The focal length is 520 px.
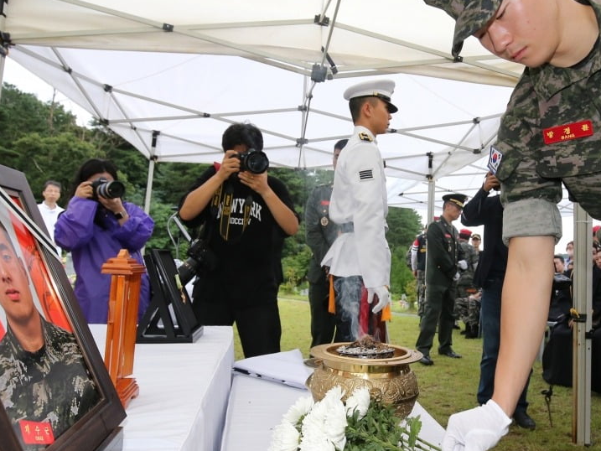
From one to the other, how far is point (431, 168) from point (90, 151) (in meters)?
17.5

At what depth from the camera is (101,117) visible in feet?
26.8

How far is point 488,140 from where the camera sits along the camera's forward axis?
8.04 metres

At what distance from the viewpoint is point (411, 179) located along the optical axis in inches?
416

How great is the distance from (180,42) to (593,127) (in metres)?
4.31

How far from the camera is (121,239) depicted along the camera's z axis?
128 inches

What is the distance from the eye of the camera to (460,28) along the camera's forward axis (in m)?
1.12

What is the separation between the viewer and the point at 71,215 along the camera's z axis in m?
3.09

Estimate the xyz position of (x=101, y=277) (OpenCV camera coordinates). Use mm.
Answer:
(-1163, 305, 3179)

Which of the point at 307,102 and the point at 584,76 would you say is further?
the point at 307,102

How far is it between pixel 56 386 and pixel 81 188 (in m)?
2.54

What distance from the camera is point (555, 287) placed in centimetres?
668

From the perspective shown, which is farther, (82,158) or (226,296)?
(82,158)

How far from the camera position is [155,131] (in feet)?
30.5

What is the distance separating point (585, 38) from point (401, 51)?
4042mm

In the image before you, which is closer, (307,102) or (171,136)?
(307,102)

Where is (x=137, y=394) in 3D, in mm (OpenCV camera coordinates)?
(-389, 407, 1304)

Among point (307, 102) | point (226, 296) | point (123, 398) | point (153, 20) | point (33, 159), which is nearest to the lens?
point (123, 398)

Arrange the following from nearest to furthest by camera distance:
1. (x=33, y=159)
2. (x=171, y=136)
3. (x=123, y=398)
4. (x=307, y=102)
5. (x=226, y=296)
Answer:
(x=123, y=398)
(x=226, y=296)
(x=307, y=102)
(x=171, y=136)
(x=33, y=159)

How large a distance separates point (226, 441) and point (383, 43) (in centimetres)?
434

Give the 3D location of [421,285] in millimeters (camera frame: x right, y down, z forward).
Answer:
(2353, 1151, 9894)

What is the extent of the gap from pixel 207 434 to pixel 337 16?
428cm

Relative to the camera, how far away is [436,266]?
699cm
